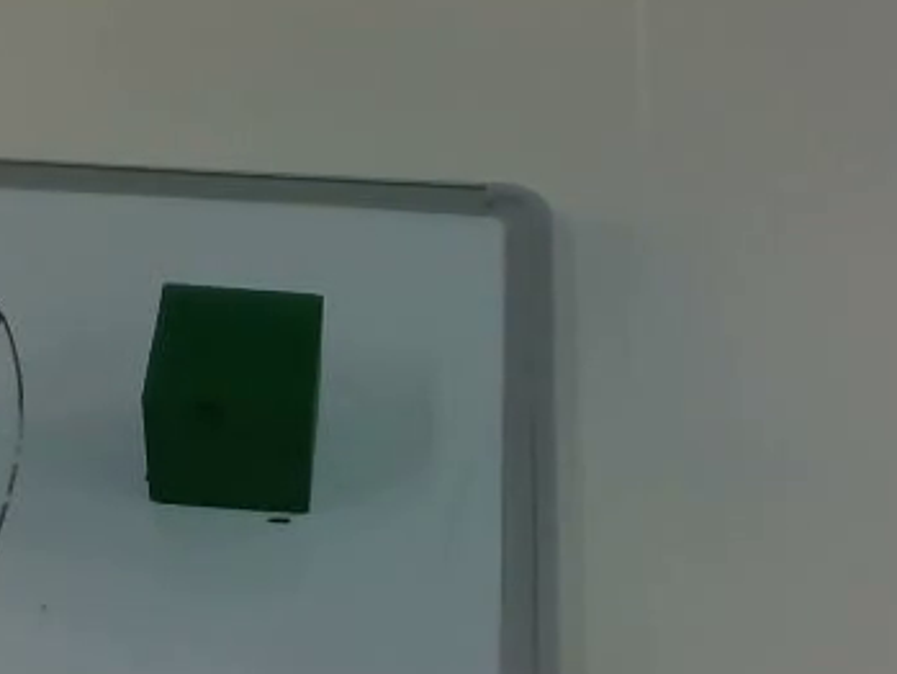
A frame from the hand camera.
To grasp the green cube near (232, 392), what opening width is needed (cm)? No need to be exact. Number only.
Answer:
5
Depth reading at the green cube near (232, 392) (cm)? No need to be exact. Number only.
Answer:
45
